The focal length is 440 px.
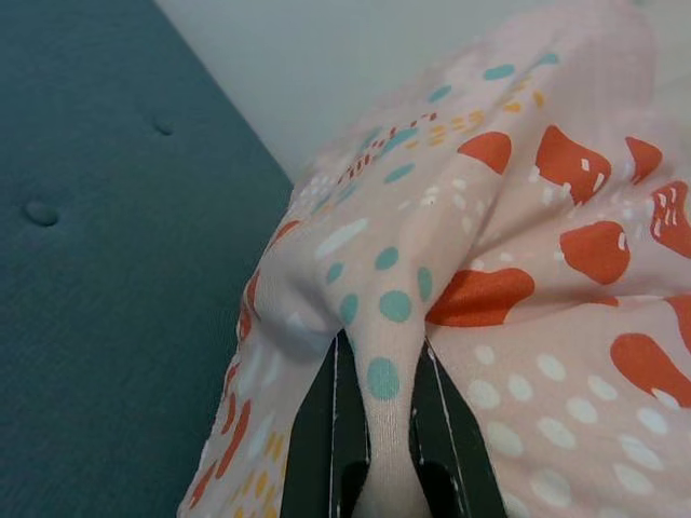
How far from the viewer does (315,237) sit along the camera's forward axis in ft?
0.42

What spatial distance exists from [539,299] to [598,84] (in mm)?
100

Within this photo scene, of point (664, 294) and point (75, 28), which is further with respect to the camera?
point (75, 28)

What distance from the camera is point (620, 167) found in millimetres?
162

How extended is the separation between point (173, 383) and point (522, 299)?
0.30 meters

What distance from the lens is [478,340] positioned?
0.12m

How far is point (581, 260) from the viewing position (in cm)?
13.8

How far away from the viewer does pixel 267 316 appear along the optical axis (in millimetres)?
156

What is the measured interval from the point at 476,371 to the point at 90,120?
40.4 cm

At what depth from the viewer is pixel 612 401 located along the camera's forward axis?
4.46 inches

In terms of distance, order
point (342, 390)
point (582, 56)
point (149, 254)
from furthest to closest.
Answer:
point (149, 254) > point (582, 56) > point (342, 390)

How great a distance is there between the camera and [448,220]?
0.360 ft

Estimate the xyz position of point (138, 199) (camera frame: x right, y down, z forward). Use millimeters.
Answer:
(-189, -52, 391)

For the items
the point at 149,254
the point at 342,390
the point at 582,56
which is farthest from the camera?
the point at 149,254

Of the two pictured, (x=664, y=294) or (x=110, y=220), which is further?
(x=110, y=220)

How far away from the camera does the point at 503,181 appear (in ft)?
0.43

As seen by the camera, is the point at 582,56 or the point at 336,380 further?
the point at 582,56

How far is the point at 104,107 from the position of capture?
0.40 meters

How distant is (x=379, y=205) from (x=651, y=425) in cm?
9.0

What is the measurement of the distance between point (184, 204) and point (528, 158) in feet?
1.23

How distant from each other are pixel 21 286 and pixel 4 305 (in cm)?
1.7

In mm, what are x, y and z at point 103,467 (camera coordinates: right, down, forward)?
(-155, 132, 273)

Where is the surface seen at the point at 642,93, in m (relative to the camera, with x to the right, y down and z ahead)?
(0.126, -0.071, 0.188)
